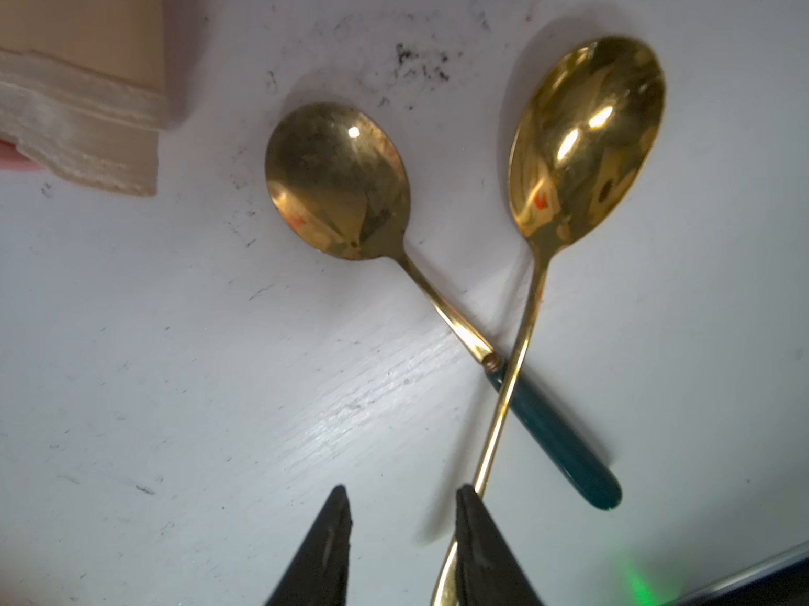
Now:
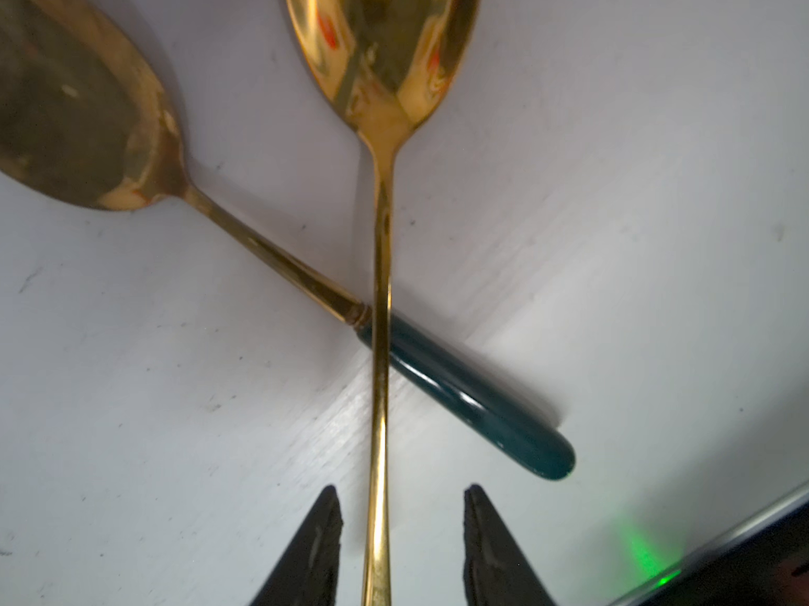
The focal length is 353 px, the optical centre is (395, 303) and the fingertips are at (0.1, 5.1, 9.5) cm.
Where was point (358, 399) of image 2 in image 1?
[462, 419]
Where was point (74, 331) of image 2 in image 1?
[275, 333]
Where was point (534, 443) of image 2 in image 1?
[594, 477]
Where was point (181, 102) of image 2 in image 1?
[412, 198]
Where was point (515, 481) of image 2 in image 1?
[569, 505]
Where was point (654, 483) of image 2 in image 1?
[668, 529]
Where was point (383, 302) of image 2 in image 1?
[517, 355]
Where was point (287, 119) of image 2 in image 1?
[479, 221]
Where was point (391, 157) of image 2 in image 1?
[547, 259]
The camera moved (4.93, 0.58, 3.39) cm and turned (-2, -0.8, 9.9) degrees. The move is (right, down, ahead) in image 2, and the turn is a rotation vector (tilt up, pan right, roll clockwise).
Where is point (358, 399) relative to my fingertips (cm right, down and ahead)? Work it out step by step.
Same point in image 1: (462, 419)
Lens distortion: small
Without the rotation = (462, 419) rotated by (2, 0.8, -9.9) degrees = (484, 392)
Shift in x = 484 - 358 = 126 px
Pixels from centre = 484 - 395 = 89 px
Depth = (focal length * move right - pixels from centre * move ahead) / shift = (353 * 4.93 - 89 * 3.39) / 126 = (1740.29 - 301.71) / 126 = 1438.58 / 126 = 11.4 cm
Right of the camera ≈ -1.2 cm
Down from the camera ≈ 2.9 cm
From the fingertips = (right, down, depth) - fingertips = (-1.2, 2.9, 11.4) - (0.1, 5.1, 9.5) = (-1.3, -2.2, 1.9) cm
Is that point where the fingertips would close? no
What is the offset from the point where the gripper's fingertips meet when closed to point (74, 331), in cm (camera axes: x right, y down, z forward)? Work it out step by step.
Same point in image 1: (275, 333)
Lens distortion: small
Without the rotation = (275, 333) rotated by (2, 0.8, -9.9) degrees = (287, 340)
Shift in x = 287 - 74 = 213 px
Pixels from centre = 287 - 395 = -108 px
Depth = (focal length * move right - pixels from centre * move ahead) / shift = (353 * 4.93 - (-108) * 3.39) / 213 = (1740.29 - (-366.12)) / 213 = 2106.41 / 213 = 9.9 cm
Right of the camera = (x - centre x) * depth / focal length = (74 - 395) * 9.9 / 353 = -9.0 cm
Down from the camera = (y - centre y) * depth / focal length = (331 - 303) * 9.9 / 353 = 0.8 cm
From the fingertips = (right, down, depth) - fingertips = (-9.0, 0.8, 9.9) - (0.1, 5.1, 9.5) = (-9.1, -4.3, 0.4) cm
Is that point where the fingertips would close? no
